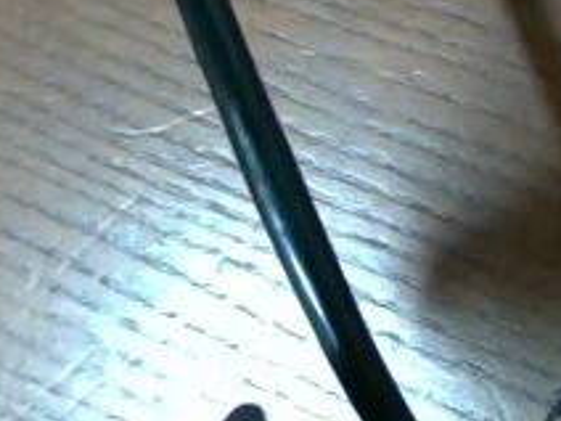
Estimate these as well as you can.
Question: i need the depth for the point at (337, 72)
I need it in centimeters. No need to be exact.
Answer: About 12 cm.

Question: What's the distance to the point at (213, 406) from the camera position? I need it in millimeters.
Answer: About 136 mm.

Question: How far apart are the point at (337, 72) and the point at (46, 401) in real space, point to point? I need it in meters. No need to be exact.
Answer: About 0.07 m.

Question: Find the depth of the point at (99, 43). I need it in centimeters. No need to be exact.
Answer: About 13 cm.

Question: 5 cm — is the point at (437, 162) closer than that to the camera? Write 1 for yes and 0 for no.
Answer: 0

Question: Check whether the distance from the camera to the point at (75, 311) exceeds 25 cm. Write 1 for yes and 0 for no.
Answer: 0

